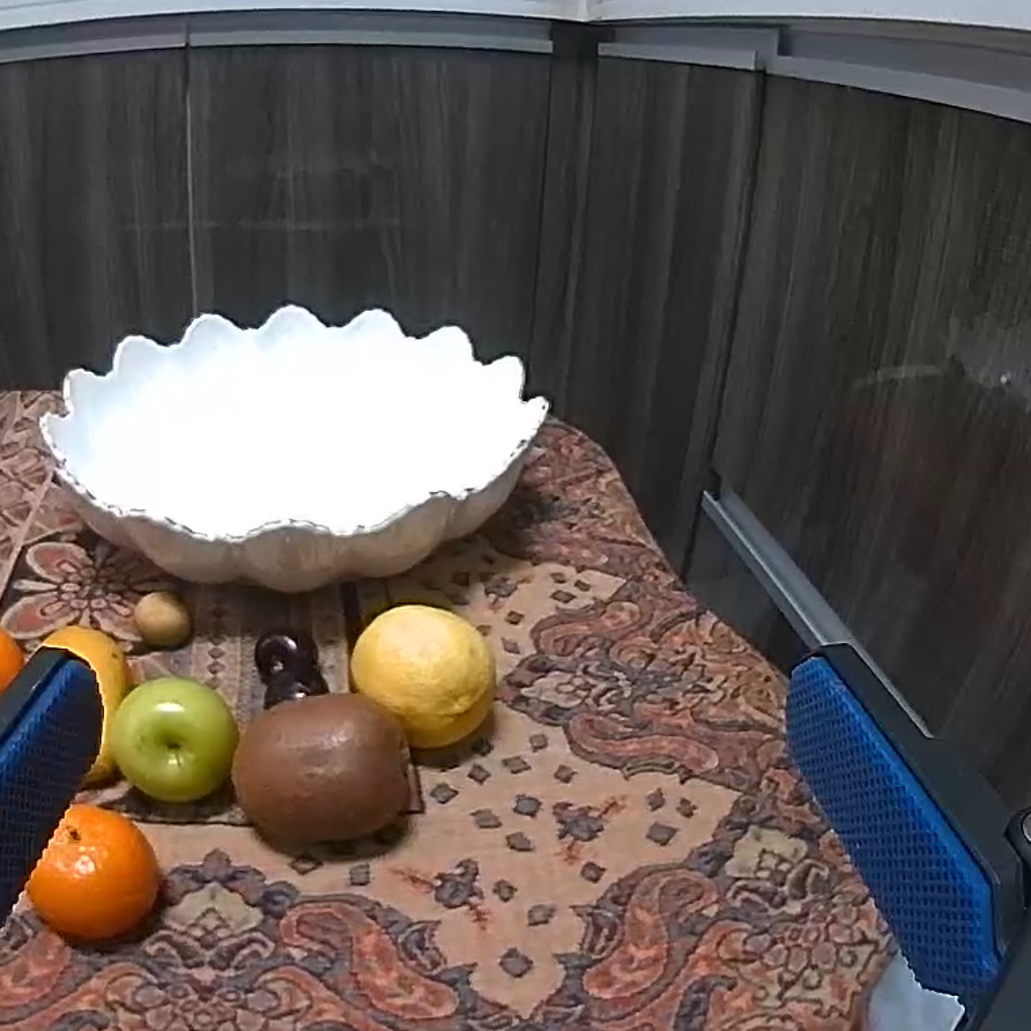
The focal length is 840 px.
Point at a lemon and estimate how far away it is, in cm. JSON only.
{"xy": [426, 664], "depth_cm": 29.9}
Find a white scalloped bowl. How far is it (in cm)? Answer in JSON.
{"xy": [297, 450], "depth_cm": 53.7}
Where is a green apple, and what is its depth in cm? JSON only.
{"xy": [170, 731], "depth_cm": 27.2}
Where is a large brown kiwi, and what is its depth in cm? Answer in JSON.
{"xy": [320, 768], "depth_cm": 25.7}
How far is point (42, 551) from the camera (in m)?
0.422
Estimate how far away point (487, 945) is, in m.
0.232
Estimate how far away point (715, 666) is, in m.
0.360
